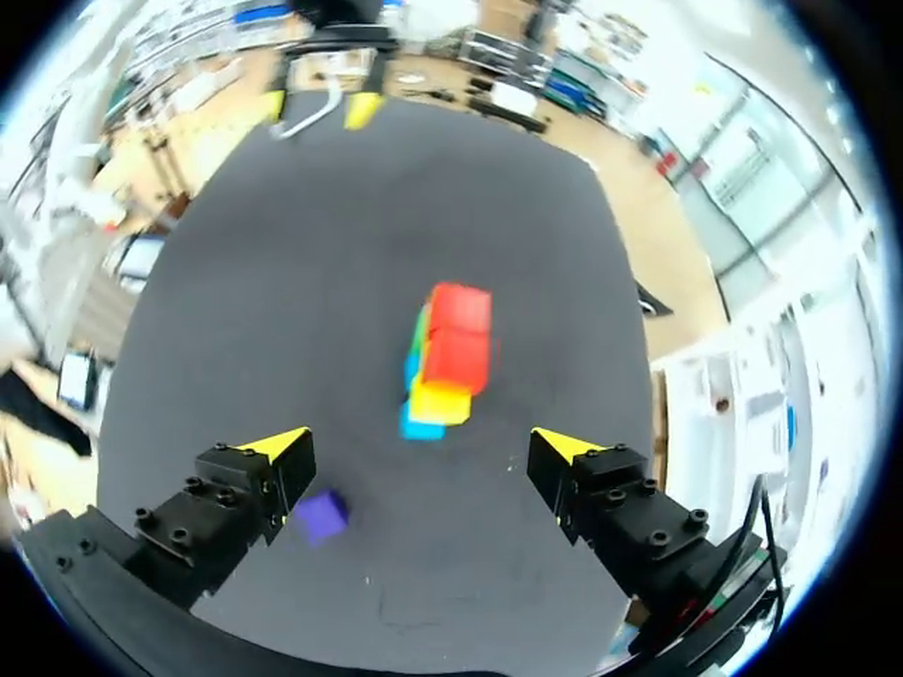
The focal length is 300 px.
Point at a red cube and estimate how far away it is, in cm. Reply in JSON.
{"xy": [456, 360], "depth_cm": 15.3}
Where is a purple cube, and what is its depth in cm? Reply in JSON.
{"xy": [325, 514], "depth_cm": 17.8}
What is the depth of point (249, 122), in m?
1.43
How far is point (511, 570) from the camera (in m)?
0.21
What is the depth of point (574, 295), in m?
0.35
